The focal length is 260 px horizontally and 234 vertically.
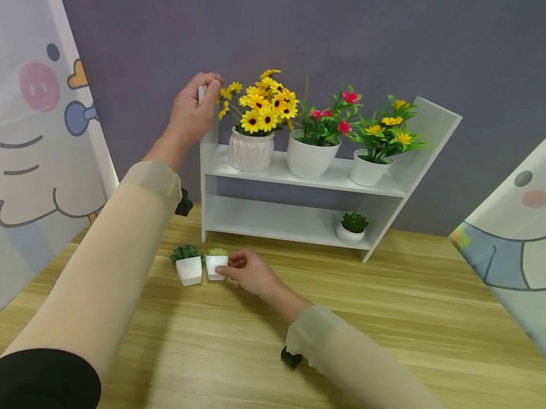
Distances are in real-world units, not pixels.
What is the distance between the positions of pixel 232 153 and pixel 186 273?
0.933ft

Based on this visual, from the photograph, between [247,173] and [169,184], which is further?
[247,173]

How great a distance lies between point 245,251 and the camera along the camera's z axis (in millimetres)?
543

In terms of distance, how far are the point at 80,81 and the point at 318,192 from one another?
0.596 meters

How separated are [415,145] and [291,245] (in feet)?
1.175

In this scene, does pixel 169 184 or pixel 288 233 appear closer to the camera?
pixel 169 184

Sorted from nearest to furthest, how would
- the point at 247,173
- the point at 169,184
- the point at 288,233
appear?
the point at 169,184 < the point at 247,173 < the point at 288,233

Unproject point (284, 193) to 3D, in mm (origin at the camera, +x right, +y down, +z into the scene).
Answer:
(29, -31, 673)

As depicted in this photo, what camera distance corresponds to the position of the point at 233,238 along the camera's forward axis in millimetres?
655

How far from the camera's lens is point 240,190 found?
0.681 metres

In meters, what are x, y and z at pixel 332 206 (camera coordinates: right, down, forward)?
(0.155, 0.007, 0.705)

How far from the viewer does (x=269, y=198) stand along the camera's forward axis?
697 millimetres

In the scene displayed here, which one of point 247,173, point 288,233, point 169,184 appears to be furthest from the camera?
point 288,233

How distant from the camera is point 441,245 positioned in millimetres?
783

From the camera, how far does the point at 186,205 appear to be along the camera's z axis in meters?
0.410

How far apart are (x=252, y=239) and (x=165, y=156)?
36.4 centimetres

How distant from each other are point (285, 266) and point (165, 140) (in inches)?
15.68

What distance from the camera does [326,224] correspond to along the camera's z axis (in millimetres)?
689

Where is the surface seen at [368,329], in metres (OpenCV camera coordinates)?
(0.179, 0.264, 0.509)

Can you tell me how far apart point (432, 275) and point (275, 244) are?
38.4cm

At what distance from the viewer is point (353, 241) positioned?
0.620m

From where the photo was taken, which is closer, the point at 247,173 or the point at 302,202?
the point at 247,173

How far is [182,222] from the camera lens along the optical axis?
2.244 ft
